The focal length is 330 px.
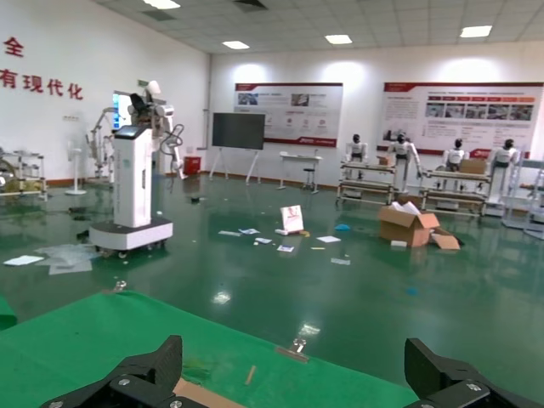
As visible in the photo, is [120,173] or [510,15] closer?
[120,173]

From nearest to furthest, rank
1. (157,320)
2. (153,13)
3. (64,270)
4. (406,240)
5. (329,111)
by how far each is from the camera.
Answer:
(157,320)
(64,270)
(406,240)
(153,13)
(329,111)

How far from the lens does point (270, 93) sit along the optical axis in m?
8.707

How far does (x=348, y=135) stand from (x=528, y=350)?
6.448 metres

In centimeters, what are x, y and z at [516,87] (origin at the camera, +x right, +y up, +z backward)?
(497.3, 242.5, -674.8)

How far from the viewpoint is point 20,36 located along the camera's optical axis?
568.9 centimetres

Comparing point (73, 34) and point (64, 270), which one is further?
point (73, 34)

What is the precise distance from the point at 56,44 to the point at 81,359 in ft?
24.419

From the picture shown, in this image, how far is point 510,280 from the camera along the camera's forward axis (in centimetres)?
342.9

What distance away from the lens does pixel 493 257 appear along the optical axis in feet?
13.532

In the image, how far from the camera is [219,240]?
3.856 m

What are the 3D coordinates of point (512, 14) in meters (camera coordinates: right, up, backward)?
(4.184, 3.361, -5.787)

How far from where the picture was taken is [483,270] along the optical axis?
3.646 metres

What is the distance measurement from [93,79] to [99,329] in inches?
295.93

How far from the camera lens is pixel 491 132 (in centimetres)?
696.6

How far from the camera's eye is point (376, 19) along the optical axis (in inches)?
251.87

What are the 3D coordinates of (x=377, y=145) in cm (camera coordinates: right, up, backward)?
(245.4, 142.7, -785.1)

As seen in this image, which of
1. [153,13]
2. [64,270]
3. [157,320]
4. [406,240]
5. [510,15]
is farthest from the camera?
[153,13]

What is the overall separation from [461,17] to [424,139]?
2.433 m

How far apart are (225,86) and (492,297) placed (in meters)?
8.134

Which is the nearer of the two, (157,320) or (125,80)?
(157,320)

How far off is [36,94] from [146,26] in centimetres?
313.1

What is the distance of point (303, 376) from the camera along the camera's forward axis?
0.649 m
